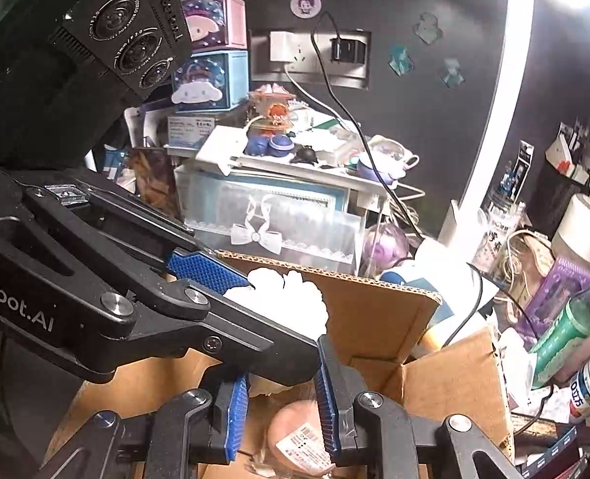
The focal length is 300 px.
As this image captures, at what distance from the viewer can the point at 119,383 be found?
117 mm

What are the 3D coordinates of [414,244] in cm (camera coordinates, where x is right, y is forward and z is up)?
(17.6, 42.1, -0.4)

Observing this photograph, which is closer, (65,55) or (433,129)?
(65,55)

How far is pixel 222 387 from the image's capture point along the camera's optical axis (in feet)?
0.265

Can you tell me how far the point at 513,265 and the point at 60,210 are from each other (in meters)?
0.486

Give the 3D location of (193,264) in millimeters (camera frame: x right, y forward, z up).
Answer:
(-43, 123, -10)

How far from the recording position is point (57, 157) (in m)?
0.086

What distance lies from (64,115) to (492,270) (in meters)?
0.502

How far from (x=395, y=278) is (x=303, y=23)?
1.346 ft

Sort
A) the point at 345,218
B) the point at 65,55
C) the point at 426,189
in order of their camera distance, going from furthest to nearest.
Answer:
1. the point at 426,189
2. the point at 345,218
3. the point at 65,55

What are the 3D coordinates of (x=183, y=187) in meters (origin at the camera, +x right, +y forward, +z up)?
(-0.168, 0.430, 0.082)

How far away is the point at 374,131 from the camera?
0.454m

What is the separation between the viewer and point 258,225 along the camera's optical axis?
13.98 inches

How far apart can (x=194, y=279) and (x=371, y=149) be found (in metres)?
0.329

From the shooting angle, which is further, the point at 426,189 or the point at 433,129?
the point at 426,189

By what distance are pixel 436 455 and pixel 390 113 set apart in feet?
1.531

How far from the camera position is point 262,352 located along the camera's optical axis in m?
0.081

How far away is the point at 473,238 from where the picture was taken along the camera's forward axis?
317 millimetres

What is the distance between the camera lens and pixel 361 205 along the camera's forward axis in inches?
14.16

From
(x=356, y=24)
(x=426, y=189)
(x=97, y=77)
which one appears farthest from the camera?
(x=426, y=189)

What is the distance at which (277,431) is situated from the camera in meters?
0.207

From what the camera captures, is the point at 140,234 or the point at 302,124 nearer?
the point at 140,234

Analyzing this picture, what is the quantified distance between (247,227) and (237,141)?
109mm
